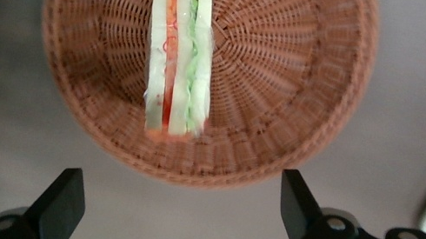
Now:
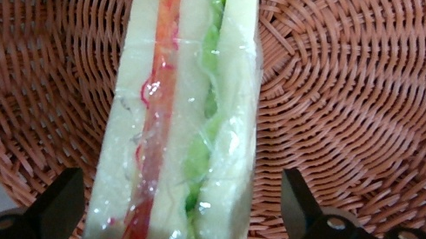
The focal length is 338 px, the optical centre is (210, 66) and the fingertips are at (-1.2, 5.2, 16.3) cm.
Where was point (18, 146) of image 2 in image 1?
[75, 80]
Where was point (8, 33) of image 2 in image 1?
[75, 18]
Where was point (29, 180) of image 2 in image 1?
[80, 100]
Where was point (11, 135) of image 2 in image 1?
[72, 74]
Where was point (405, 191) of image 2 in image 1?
[287, 119]
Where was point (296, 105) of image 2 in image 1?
[229, 67]
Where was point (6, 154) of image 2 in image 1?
[69, 83]
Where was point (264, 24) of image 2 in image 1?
[213, 21]
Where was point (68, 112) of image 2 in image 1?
[99, 66]
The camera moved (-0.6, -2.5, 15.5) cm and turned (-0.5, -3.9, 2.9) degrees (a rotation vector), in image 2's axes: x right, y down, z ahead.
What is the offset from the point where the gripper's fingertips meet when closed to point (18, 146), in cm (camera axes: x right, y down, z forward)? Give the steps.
In image 1: (75, 80)
Lens distortion: small
Without the rotation = (75, 80) rotated by (0.5, 3.9, -2.9) degrees = (102, 83)
Disparity in x = 102 - 18 = 84 px
Pixels from centre = 102 - 210 = -108 px
Depth = (focal length × move right - pixels from centre × move ahead) / disparity = (338 × (-0.6) - (-108) × 15.5) / 84 = (-202.8 - (-1674)) / 84 = 1471.2 / 84 = 17.5 cm
Right of the camera = (x - centre x) × depth / focal length = (18 - 210) × 17.5 / 338 = -9.9 cm
Down from the camera = (y - centre y) × depth / focal length = (146 - 66) × 17.5 / 338 = 4.1 cm
From the fingertips = (right, down, depth) - fingertips = (-9.9, 4.1, 17.5) - (-1.2, 5.2, 16.3) = (-8.7, -1.1, 1.2) cm
Between the fingers? no
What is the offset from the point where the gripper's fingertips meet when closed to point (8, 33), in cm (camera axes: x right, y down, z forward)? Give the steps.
In image 1: (75, 18)
Lens distortion: small
Without the rotation = (75, 18) rotated by (0.5, 3.9, -2.9) degrees = (99, 22)
Disparity in x = 99 - 8 = 91 px
Pixels from centre = 99 - 210 = -111 px
Depth = (focal length × move right - pixels from centre × move ahead) / disparity = (338 × (-0.6) - (-111) × 15.5) / 91 = (-202.8 - (-1720.5)) / 91 = 1517.7 / 91 = 16.7 cm
Right of the camera = (x - centre x) × depth / focal length = (8 - 210) × 16.7 / 338 = -10.0 cm
Down from the camera = (y - centre y) × depth / focal length = (33 - 66) × 16.7 / 338 = -1.6 cm
From the fingertips = (right, down, depth) - fingertips = (-10.0, -1.6, 16.7) - (-1.2, 5.2, 16.3) = (-8.8, -6.8, 0.4) cm
Between the fingers? no
